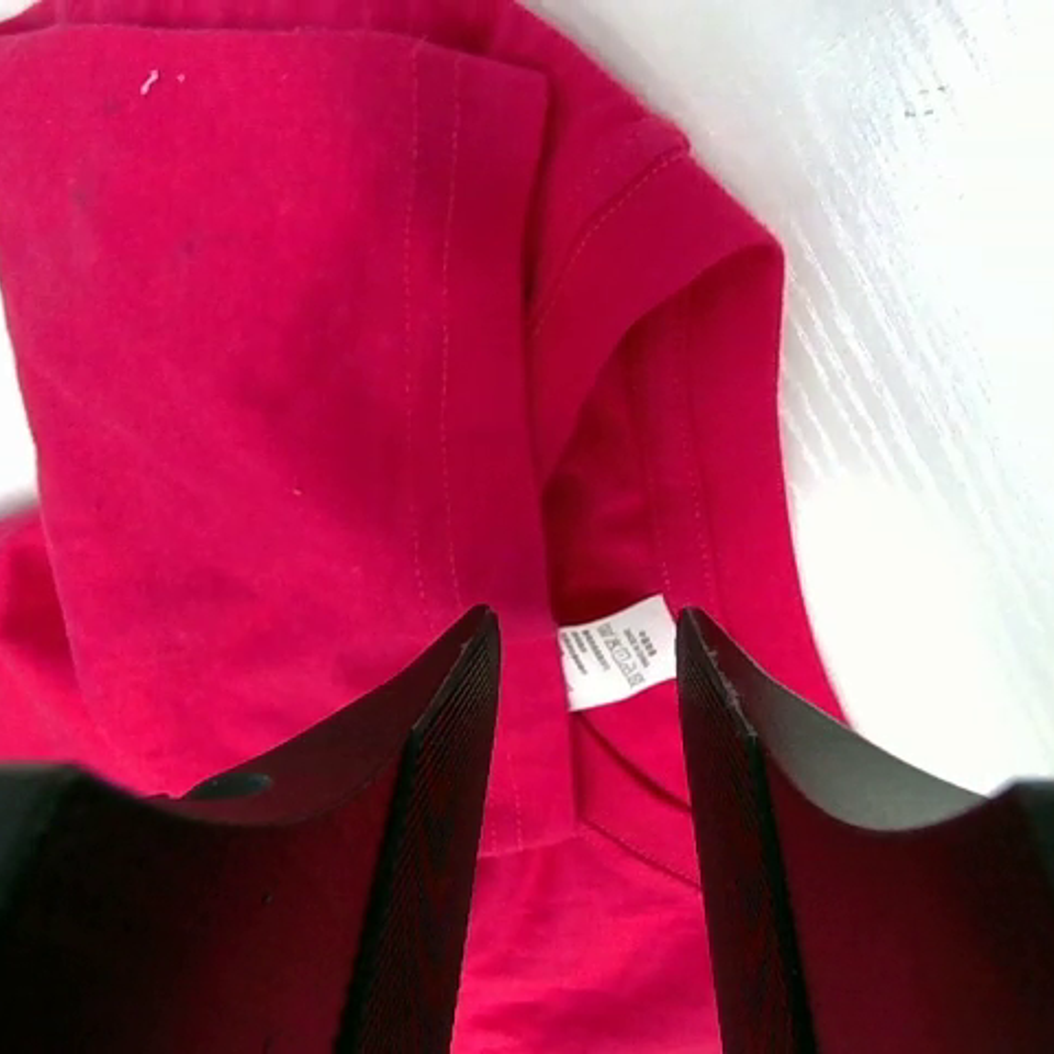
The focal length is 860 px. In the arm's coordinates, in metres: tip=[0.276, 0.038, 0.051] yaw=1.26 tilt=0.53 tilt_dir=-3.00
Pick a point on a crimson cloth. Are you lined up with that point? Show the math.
Crimson cloth: at (398, 323)
Where the gripper would land: (623, 552)
Gap right in the picture ≈ -0.039 m
Gap up in the picture ≈ 0.047 m
Picture right, in the arm's axes = (cos(yaw), sin(yaw)) = (cos(1.26), sin(1.26)) = (0.306, 0.952)
Picture up, in the arm's axes = (-sin(yaw), cos(yaw)) = (-0.952, 0.306)
Move = gap right * picture right + gap up * picture up = -0.039 * (0.306, 0.952) + 0.047 * (-0.952, 0.306) = (-0.057, -0.023) m
Target = tip + move = (0.276, 0.038) + (-0.057, -0.023) = (0.219, 0.015) m
Length of the move = sqrt((-0.057)^2 + (-0.023)^2) = 0.061 m
Lined up (within 0.02 m)? 0.061 >= 0.02, so no
